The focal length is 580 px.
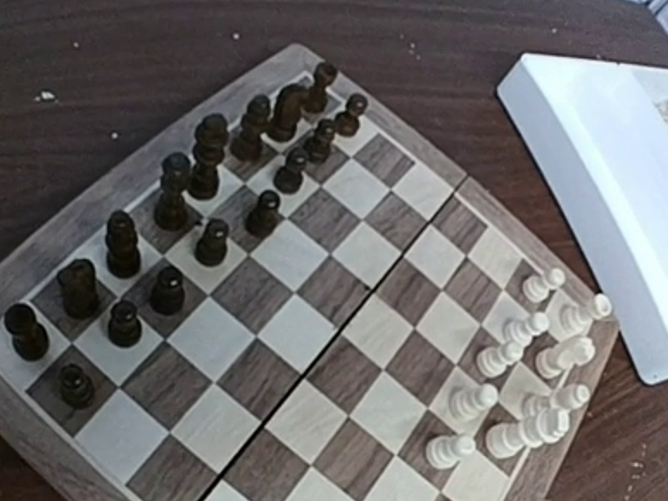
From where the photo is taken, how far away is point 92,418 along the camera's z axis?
22.7 cm

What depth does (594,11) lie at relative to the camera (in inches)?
24.07

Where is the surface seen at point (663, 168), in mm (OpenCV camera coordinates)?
(308, -85, 485)

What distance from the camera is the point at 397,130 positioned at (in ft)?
1.184

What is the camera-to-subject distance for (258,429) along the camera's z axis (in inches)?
9.78

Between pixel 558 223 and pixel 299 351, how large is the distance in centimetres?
23.9

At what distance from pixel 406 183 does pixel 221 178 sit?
0.109m

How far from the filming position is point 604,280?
0.387m

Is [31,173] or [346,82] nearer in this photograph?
[31,173]

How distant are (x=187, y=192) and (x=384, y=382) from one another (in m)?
0.139

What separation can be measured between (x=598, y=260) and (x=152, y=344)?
308 mm

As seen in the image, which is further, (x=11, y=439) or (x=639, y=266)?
(x=639, y=266)

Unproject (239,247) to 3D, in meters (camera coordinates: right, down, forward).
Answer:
(-0.047, -0.002, 0.288)

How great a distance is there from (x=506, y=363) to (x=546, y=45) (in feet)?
1.230

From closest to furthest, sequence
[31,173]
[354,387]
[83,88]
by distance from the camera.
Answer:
[354,387] → [31,173] → [83,88]

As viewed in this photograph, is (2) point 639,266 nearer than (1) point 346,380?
No

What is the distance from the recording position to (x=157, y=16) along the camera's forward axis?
1.246 ft

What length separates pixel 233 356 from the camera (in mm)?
261

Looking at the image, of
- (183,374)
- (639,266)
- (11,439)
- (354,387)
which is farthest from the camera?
(639,266)

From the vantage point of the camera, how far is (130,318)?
22.9 cm

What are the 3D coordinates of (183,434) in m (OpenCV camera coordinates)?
(-0.066, 0.078, 0.237)

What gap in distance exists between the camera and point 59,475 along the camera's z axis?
8.30 inches

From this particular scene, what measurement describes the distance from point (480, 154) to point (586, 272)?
11.5cm
